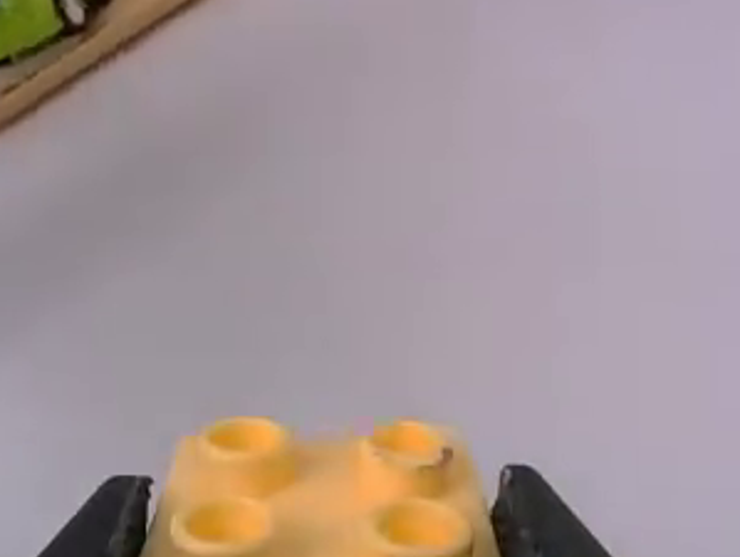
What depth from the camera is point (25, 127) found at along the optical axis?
0.48 metres

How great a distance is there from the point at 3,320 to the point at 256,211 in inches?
4.61

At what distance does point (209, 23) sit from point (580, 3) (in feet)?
0.63

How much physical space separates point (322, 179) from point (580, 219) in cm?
10.3

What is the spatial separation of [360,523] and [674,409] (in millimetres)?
183

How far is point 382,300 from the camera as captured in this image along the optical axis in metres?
0.31

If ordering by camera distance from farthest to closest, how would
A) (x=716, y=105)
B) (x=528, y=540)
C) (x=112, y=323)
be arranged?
(x=112, y=323) → (x=716, y=105) → (x=528, y=540)

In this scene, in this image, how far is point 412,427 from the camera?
0.330 ft

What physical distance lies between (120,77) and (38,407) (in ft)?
0.61

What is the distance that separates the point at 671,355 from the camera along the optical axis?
26.2 centimetres

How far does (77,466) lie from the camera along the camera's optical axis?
327 mm

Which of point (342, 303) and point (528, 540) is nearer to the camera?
point (528, 540)

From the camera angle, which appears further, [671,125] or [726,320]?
[671,125]

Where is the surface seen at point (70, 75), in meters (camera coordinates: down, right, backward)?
(-0.103, -0.152, -0.479)

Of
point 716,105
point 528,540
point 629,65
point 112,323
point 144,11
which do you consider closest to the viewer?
point 528,540

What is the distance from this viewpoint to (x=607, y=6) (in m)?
0.35

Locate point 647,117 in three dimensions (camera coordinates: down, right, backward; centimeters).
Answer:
(-5.2, 8.9, -31.3)

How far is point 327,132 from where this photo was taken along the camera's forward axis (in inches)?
14.83

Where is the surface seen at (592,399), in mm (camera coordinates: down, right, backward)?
(31, 58, -264)

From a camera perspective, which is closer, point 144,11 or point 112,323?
point 112,323

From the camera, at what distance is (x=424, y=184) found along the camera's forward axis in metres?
0.34

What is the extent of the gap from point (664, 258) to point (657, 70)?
0.08 meters

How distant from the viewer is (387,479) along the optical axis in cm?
9.4
